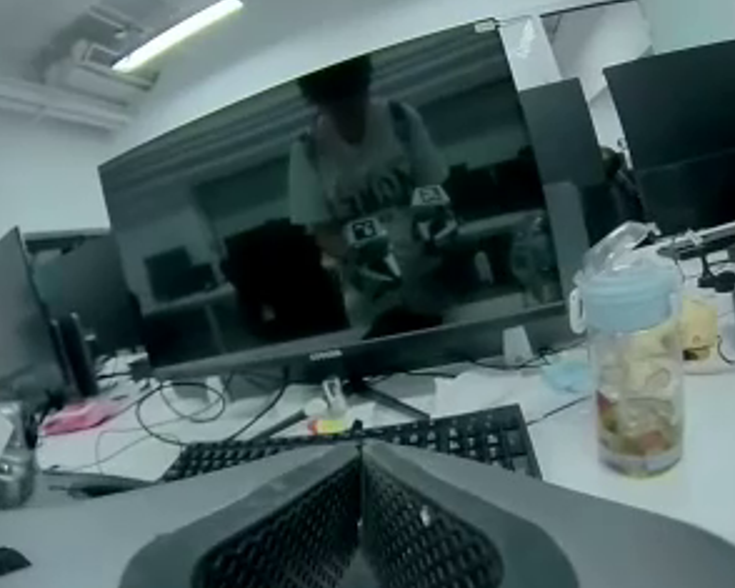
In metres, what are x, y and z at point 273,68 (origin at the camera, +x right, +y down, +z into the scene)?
(-0.818, -1.960, 2.901)

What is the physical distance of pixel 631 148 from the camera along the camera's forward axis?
62.6cm

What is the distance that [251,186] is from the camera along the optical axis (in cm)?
45.8

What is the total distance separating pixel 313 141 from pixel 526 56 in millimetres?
2945

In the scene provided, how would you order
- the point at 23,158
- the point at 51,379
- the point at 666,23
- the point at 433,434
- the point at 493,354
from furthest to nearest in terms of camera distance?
the point at 23,158
the point at 666,23
the point at 51,379
the point at 493,354
the point at 433,434

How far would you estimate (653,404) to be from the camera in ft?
0.799

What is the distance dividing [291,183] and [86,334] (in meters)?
1.125

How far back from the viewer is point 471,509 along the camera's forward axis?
74mm

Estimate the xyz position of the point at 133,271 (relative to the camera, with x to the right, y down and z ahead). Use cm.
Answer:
(-36.0, -3.0, 52.4)

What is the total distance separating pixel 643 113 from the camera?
60.3cm

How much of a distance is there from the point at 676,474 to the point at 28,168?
4.167 meters

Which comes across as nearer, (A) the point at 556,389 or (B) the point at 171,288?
(A) the point at 556,389

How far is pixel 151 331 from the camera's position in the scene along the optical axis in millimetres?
542

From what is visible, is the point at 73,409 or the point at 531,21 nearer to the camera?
the point at 73,409

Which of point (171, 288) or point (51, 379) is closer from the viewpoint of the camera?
point (171, 288)

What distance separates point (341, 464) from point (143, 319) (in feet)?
1.836

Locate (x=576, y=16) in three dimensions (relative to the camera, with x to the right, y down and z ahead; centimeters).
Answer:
(171.4, -220.8, 236.6)

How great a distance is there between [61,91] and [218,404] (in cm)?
363.4

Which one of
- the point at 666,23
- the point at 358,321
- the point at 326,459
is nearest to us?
the point at 326,459

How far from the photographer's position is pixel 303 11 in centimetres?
270.6

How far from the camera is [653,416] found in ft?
0.805

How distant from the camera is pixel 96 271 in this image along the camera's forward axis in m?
1.046

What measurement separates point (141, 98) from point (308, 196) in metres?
3.995
